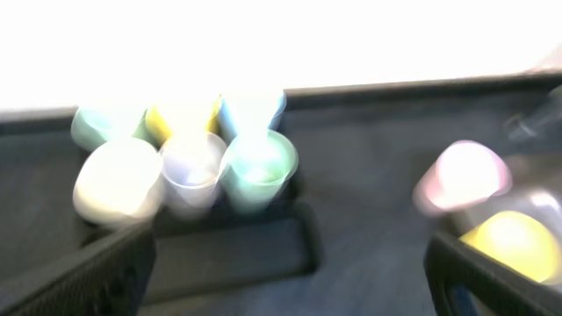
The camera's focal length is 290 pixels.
the big white cup at column 118, row 179 camera depth: 314 millimetres.
depth at the spot at column 118, row 50: 344 millimetres.
the spot at column 496, row 57 depth value: 485 millimetres.
closest to lens, the spot at column 17, row 239 or the spot at column 335, row 97: The spot at column 17, row 239.
